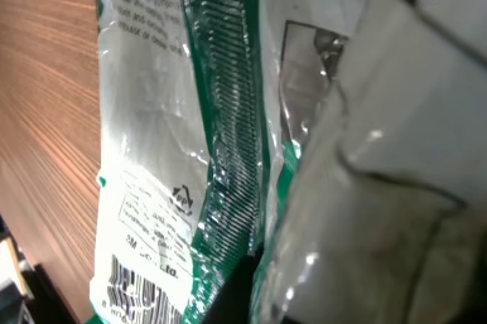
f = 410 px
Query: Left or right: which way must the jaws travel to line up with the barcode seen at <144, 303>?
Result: left
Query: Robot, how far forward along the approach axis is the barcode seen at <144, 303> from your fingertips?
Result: 1.1 inches
